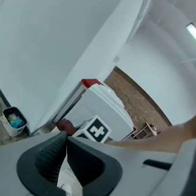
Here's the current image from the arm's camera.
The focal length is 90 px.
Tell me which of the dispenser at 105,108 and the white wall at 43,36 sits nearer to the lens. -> the dispenser
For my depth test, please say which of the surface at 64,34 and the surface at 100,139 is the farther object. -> the surface at 64,34
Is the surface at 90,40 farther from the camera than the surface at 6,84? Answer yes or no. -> no
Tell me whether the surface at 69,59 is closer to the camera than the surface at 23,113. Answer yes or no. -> yes
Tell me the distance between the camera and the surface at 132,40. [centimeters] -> 246.6 centimetres
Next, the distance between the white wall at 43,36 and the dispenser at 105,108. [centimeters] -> 63.2 centimetres
